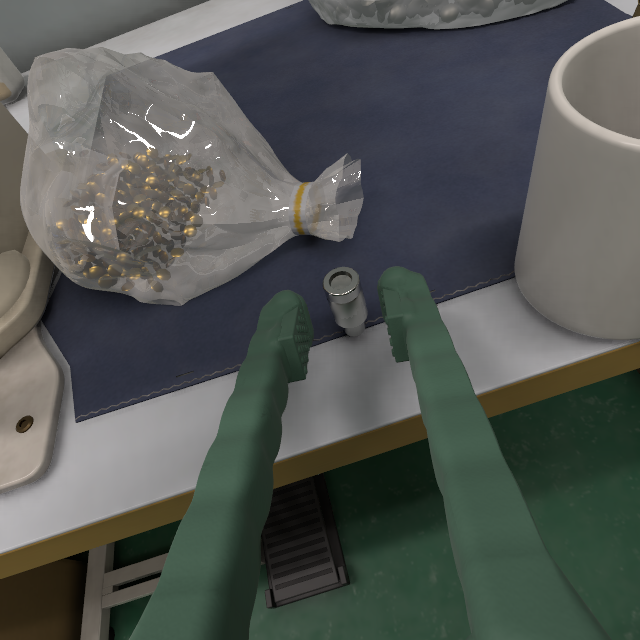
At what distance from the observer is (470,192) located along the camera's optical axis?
0.251 meters

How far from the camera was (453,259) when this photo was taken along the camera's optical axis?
0.225 meters

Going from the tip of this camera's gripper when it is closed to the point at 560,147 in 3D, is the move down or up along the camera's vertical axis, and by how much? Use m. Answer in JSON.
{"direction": "up", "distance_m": 0.051}

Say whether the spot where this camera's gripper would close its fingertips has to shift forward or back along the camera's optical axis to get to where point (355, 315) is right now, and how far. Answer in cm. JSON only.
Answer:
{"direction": "forward", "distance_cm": 2.0}

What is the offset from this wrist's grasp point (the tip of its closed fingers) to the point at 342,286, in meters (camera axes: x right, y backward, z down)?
(0.000, -0.012, -0.010)

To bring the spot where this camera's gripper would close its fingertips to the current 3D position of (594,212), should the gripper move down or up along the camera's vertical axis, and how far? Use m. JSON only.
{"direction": "up", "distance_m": 0.030}

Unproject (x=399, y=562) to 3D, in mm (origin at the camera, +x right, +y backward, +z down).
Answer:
(154, -803, 470)

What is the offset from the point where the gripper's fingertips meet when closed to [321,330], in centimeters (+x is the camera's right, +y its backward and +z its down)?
(-0.9, -4.5, 1.0)

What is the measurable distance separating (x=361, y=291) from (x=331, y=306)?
15mm

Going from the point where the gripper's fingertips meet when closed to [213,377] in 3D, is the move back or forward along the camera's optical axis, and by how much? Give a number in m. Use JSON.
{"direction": "forward", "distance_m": 0.044}

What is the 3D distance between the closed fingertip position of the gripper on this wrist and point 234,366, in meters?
0.077

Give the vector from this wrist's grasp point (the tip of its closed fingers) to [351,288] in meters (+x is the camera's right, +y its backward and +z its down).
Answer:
(0.003, -0.007, -0.009)

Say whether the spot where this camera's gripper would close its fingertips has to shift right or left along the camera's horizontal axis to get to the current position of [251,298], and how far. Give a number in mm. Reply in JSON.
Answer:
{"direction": "left", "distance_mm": 51}

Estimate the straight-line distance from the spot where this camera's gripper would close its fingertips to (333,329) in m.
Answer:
0.045

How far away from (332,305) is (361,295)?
1.4 centimetres

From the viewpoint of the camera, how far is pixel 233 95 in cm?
40.6

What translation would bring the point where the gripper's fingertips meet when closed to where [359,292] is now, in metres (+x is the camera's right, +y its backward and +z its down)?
(0.007, -0.012, -0.008)

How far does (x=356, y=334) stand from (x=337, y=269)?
3.9cm

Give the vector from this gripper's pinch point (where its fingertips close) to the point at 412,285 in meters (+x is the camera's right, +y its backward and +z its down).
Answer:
(0.024, 0.020, -0.008)

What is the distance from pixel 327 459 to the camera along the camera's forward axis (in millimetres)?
199
